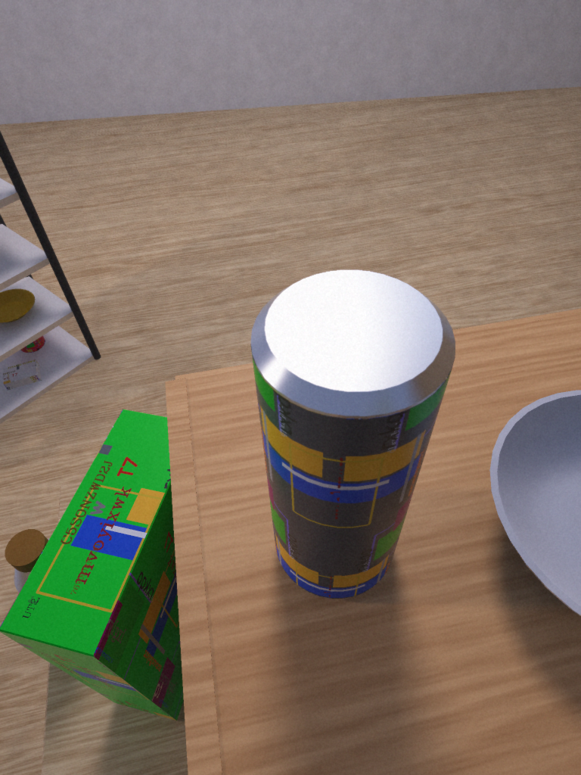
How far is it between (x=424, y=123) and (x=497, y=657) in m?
2.834

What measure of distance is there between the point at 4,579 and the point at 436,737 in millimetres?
1220

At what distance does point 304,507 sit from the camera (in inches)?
6.26

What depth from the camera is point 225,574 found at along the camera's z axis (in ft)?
0.741

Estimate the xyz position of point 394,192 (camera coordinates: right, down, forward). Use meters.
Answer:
(0.437, -0.818, 2.161)

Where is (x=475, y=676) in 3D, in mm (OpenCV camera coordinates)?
(71, 111, 198)

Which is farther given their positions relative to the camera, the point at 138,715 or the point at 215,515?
the point at 138,715

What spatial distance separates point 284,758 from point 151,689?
0.224 meters

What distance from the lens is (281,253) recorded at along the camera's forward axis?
75.08 inches

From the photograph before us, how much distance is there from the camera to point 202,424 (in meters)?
0.279

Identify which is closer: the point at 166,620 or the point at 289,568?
the point at 289,568

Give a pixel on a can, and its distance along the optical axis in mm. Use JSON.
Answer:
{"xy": [346, 420], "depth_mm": 119}

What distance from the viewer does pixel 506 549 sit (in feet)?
0.753

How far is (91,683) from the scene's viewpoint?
0.373 m

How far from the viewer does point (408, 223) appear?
6.590 feet

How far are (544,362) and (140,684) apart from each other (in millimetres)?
330

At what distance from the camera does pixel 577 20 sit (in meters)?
2.580

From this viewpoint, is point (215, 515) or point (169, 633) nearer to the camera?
point (215, 515)
